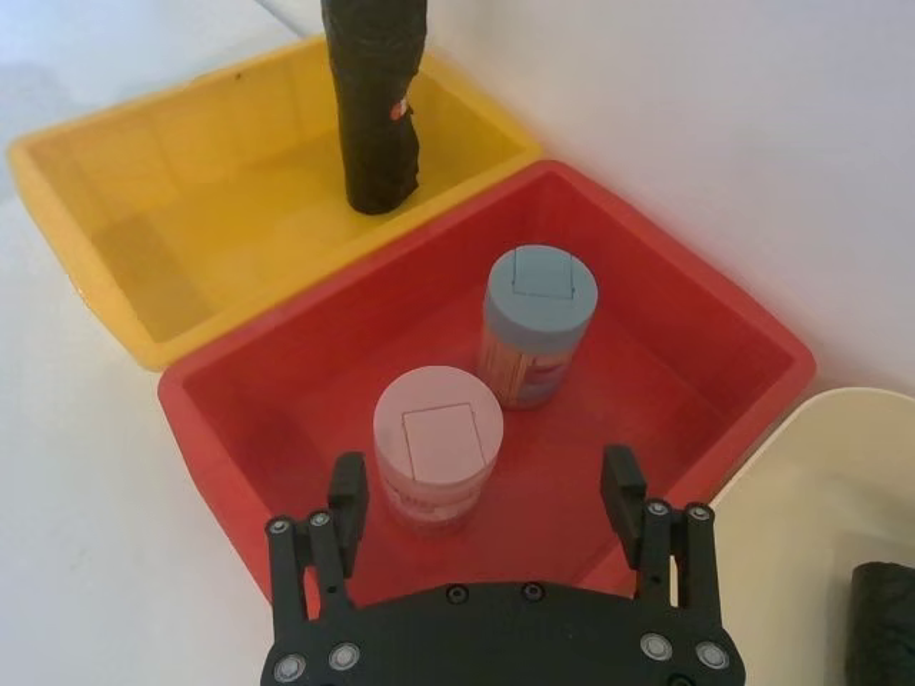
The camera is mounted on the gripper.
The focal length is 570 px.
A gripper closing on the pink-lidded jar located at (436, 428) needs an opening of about 4.6 cm.
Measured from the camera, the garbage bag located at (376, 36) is 27.6 cm away.
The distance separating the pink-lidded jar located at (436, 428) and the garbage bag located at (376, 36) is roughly 19.6 cm.
